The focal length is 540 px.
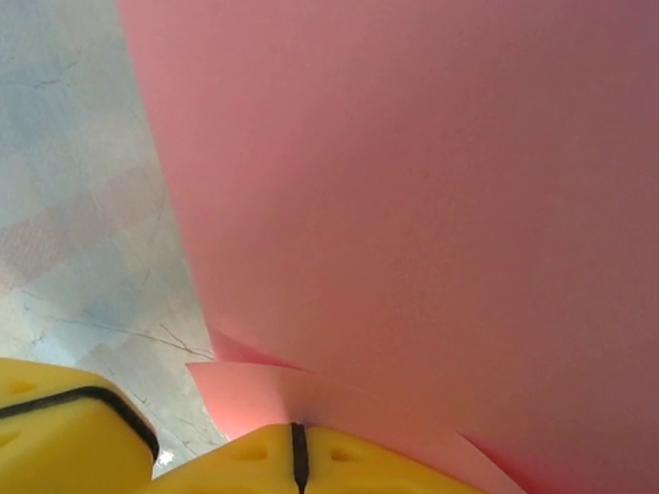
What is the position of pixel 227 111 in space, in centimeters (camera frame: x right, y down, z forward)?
(-1.3, -1.7, 6.5)

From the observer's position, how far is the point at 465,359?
6.3cm

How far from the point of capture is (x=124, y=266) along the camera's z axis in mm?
101

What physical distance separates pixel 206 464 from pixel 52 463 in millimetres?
21

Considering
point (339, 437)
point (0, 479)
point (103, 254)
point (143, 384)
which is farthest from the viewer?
point (143, 384)

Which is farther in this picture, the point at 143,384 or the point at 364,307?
the point at 143,384

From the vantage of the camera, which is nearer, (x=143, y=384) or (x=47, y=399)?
(x=47, y=399)

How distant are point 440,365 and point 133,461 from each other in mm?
43

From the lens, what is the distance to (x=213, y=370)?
10.1 cm

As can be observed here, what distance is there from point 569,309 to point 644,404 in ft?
0.039

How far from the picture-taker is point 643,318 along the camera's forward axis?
49 millimetres

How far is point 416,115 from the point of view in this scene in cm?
5.2

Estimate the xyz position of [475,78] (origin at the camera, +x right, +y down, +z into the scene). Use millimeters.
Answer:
(12, -14, 47)

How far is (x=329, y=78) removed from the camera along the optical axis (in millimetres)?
55

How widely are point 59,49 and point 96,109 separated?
1.0 cm

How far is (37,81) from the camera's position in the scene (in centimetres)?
8.6

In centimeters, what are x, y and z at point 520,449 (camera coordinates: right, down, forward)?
(2.3, 2.4, 6.6)

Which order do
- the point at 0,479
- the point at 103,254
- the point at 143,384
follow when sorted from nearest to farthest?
the point at 0,479, the point at 103,254, the point at 143,384

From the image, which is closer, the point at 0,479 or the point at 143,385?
the point at 0,479

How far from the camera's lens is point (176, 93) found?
0.069 metres

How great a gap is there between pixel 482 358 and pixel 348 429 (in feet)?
0.100

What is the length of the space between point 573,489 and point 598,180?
39mm

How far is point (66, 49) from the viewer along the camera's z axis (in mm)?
78
